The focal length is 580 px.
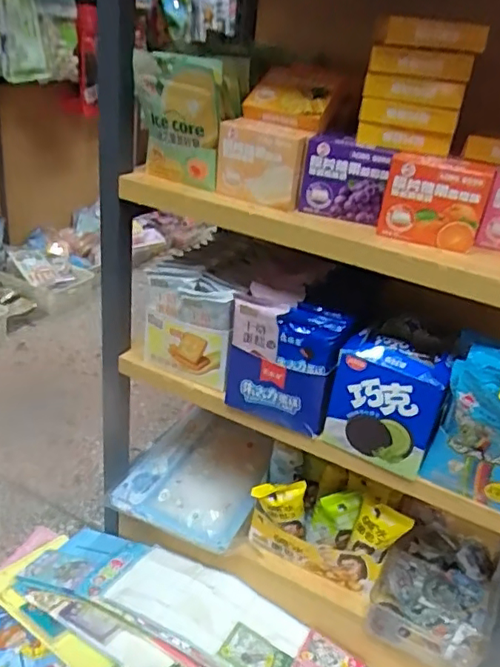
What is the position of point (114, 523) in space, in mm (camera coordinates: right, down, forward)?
(-233, 327, 996)

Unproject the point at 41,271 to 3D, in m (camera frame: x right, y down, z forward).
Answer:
(-0.621, -0.183, 1.744)

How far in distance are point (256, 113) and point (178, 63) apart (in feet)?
0.31

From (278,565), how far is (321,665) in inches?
5.54

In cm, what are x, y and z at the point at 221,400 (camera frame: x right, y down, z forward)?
(-3.6, 8.7, 75.5)

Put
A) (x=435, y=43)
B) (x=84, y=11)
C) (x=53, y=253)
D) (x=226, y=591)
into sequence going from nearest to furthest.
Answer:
(x=435, y=43), (x=226, y=591), (x=84, y=11), (x=53, y=253)

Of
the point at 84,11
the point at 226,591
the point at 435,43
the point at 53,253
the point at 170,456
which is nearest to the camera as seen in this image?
the point at 435,43

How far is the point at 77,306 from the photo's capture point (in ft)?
5.65

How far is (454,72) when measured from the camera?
1.817 feet

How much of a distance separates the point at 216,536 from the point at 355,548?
8.13 inches

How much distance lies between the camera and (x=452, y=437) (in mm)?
606

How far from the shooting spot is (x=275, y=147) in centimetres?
60.8

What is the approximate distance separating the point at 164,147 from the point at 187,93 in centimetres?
8.8

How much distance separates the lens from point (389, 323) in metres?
0.74

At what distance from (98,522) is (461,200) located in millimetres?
802

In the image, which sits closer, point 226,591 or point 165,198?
point 165,198

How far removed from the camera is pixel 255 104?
0.65 m

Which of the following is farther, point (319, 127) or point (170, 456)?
point (170, 456)

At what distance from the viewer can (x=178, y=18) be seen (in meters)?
2.03

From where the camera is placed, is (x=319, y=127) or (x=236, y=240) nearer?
(x=319, y=127)

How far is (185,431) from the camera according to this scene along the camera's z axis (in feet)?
3.40

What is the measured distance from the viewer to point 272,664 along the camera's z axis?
0.74 m

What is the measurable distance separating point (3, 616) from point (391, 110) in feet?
2.72
